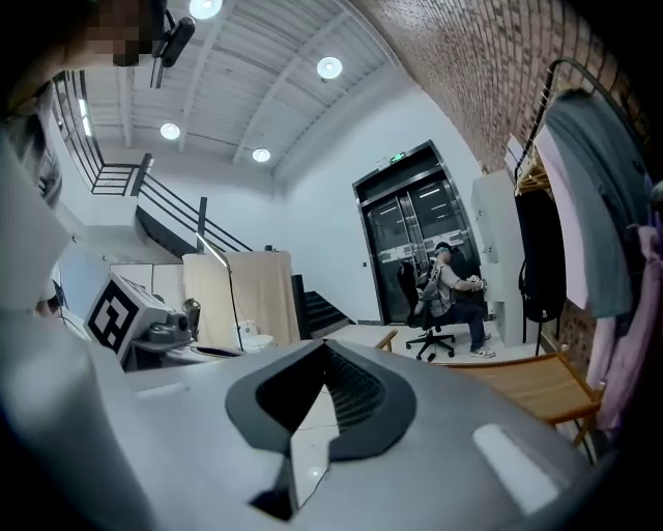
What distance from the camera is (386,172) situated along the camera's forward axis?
296.1 cm

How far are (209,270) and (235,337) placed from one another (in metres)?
1.123

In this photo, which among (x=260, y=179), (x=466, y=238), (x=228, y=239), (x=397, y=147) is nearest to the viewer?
(x=466, y=238)

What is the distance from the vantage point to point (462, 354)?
4.231ft

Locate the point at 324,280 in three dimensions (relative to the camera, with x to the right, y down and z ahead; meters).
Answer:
(-0.080, 0.459, 3.962)

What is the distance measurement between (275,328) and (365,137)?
449.5 cm

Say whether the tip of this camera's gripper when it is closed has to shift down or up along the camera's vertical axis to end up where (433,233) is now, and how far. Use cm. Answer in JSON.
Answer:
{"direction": "up", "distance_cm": 56.8}

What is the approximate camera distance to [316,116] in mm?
3648

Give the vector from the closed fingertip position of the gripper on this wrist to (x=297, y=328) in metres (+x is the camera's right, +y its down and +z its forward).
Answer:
(-0.552, 1.172, 2.664)

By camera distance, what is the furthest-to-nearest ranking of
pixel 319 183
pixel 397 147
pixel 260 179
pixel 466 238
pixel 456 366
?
1. pixel 260 179
2. pixel 319 183
3. pixel 397 147
4. pixel 466 238
5. pixel 456 366

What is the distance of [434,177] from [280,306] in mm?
3679

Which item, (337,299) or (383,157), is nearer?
(383,157)

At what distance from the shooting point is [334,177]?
3.706 m

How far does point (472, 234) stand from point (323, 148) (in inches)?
164.29

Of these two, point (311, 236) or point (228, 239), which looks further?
point (311, 236)

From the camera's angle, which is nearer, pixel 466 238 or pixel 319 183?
pixel 466 238

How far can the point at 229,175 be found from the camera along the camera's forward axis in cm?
400.9

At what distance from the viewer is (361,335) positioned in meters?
2.726

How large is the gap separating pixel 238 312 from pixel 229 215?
2916 mm

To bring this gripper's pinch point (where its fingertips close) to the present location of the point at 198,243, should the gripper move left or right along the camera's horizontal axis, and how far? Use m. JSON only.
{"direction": "left", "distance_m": 2.571}

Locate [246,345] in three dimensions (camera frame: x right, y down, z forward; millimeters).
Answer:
(-1073, 1095, 1784)

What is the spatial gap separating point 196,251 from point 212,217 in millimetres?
1346

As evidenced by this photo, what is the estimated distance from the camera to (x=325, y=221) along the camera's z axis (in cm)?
392.2

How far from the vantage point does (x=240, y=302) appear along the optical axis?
2.320 m

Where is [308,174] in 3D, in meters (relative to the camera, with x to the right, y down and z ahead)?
(-0.585, -2.613, 4.301)

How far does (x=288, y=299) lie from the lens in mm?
2789

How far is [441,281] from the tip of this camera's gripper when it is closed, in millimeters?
1883
